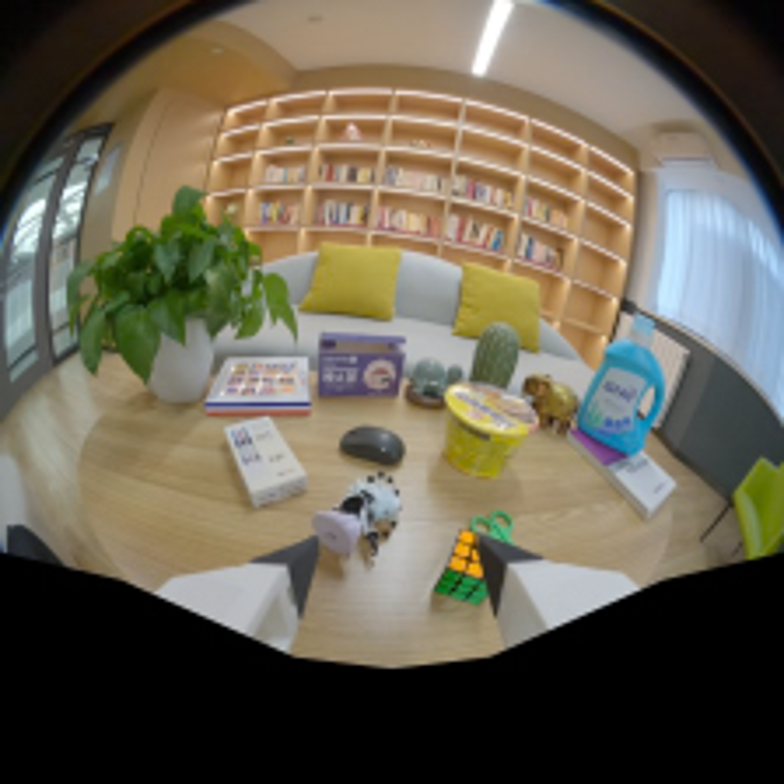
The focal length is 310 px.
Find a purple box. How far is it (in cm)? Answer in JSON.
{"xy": [362, 365], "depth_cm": 56.8}
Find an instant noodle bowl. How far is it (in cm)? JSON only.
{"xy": [488, 432], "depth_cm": 37.2}
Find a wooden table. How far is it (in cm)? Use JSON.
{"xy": [159, 481], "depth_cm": 31.3}
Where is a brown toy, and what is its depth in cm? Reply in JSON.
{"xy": [554, 404], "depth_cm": 54.7}
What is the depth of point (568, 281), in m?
2.13
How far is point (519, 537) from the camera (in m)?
0.34
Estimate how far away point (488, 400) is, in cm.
43.7
